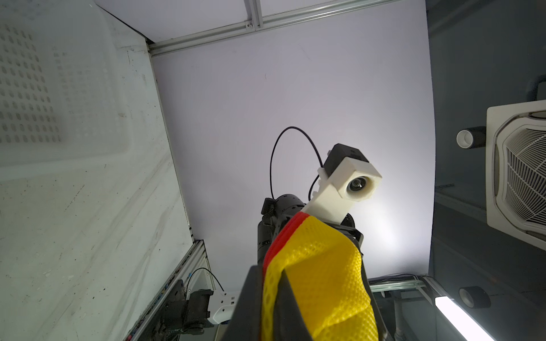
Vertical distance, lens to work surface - 15.5 inches
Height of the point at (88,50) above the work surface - 2.9 inches
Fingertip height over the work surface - 14.9 inches
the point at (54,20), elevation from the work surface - 1.8 inches
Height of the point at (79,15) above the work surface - 3.3 inches
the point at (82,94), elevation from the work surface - 1.8 inches
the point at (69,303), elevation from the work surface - 0.0 inches
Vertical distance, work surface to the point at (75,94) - 1.4 inches
